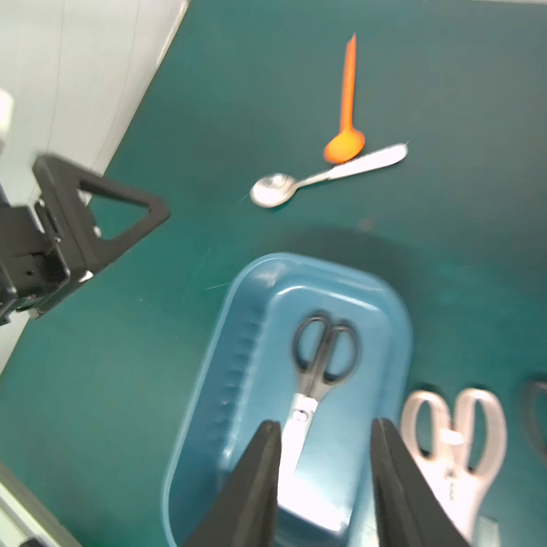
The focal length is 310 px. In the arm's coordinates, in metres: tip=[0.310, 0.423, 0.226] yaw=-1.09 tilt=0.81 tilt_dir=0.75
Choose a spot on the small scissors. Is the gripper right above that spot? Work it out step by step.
Small scissors: pixel (459, 487)
Spot straight below the gripper: (370, 401)
Gap right in the image: about 0.069 m
Gap up in the image: about -0.061 m
Image right, in the arm's axes = (cos(yaw), sin(yaw)) = (cos(-1.09), sin(-1.09)) = (0.462, -0.887)
Image up, in the arm's axes = (-sin(yaw), cos(yaw)) = (0.887, 0.462)
Move = gap right * image right + gap up * image up = 0.069 * (0.462, -0.887) + (-0.061) * (0.887, 0.462) = (-0.022, -0.089) m
Target = tip + move = (0.310, 0.423) + (-0.022, -0.089) = (0.288, 0.334) m
Length of the move = sqrt((-0.022)^2 + (-0.089)^2) = 0.092 m
Lined up (within 0.02 m)? 0.092 >= 0.02, so no
